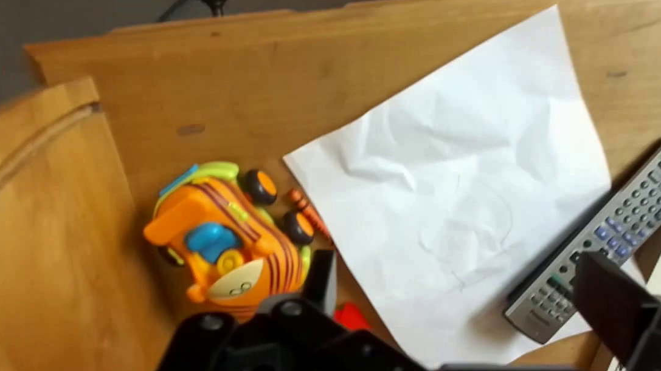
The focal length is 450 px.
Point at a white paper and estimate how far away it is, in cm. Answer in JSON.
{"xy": [462, 180], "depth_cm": 34.3}
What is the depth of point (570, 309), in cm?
37.6
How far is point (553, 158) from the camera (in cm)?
34.3
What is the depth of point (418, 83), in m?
0.312
